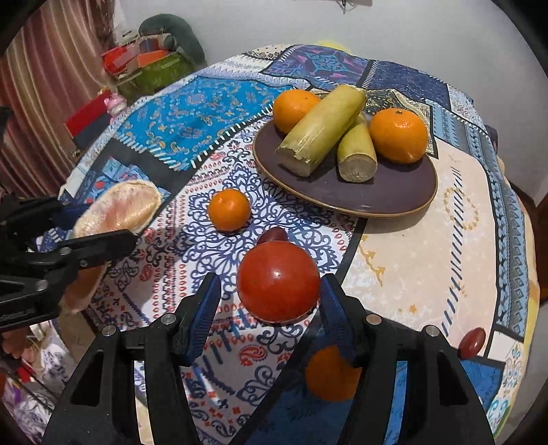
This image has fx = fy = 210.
does the spot at pixel (257, 87) exceed 54 centimetres in distance from the camera
True or false?
Answer: false
Compare the spot at pixel (187, 303) with the spot at pixel (148, 255): which one is closer to the camera?
Answer: spot at pixel (187, 303)
distance camera the spot at pixel (299, 112)
(in cm) Digits only.
Answer: 18.7
